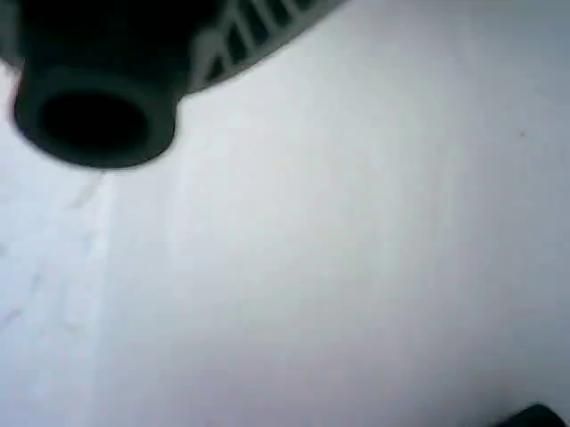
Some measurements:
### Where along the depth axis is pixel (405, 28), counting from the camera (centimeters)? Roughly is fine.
About 21 centimeters from the camera.

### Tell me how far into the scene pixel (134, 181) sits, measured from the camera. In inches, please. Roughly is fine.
It's roughly 9 inches from the lens.

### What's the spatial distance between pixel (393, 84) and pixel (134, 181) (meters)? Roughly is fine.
It's about 0.15 meters.

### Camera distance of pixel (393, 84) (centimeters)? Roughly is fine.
The depth is 22 centimeters.

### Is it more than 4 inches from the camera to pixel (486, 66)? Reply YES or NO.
YES.

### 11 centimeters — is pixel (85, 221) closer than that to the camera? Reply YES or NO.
NO.

